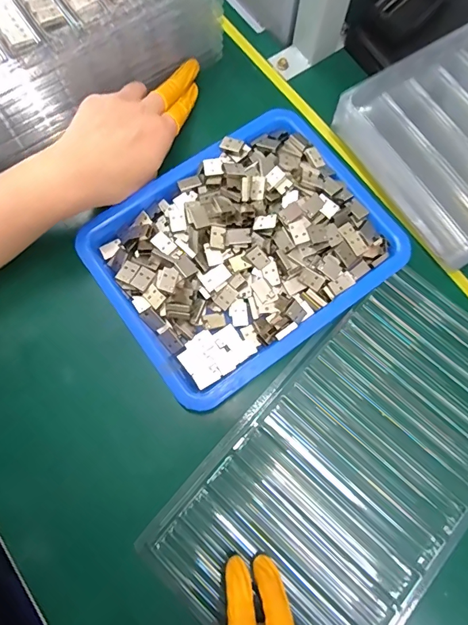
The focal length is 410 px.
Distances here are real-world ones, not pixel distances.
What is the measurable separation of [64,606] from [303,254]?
0.970 ft

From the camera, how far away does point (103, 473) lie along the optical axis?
30.9 cm

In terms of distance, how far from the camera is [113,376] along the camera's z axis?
324 mm

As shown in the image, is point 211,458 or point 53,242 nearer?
point 211,458

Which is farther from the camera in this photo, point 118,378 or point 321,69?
point 321,69

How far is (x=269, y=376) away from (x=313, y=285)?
0.257 ft

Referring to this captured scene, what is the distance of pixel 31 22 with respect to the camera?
0.31 m

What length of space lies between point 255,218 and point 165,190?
0.259 ft

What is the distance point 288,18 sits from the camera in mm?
380

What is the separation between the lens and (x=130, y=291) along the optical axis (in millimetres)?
314

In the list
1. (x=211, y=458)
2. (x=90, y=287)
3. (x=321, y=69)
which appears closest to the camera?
(x=211, y=458)

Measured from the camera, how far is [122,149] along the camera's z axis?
1.008 ft

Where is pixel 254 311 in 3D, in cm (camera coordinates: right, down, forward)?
(1.6, -0.1, 31.7)

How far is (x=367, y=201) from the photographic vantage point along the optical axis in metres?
0.34

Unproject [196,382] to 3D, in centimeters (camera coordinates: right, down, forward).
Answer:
(-2.8, 5.2, 30.9)

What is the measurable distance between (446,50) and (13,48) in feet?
1.16

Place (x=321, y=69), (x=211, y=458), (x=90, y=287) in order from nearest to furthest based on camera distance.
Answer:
(x=211, y=458)
(x=90, y=287)
(x=321, y=69)

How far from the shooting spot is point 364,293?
31.3 cm

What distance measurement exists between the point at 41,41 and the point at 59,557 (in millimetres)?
374

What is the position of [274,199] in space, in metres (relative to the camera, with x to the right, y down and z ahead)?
(0.032, -0.089, 0.325)

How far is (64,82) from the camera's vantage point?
1.070 feet

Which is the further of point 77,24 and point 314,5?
point 314,5

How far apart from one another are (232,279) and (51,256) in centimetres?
15.4
